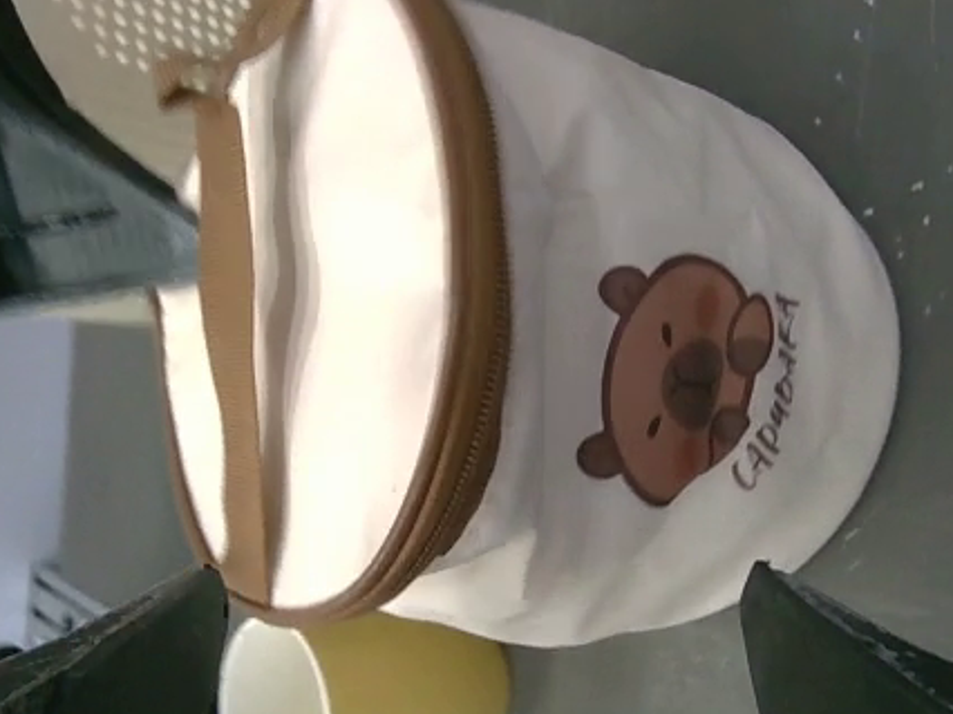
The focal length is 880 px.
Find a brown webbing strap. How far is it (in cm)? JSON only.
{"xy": [244, 484], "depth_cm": 21.3}
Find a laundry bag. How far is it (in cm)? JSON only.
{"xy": [533, 343], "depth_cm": 17.6}
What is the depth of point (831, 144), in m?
0.29
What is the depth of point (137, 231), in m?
0.26
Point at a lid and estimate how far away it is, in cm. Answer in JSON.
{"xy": [334, 354], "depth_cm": 18.8}
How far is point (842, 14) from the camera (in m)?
0.28
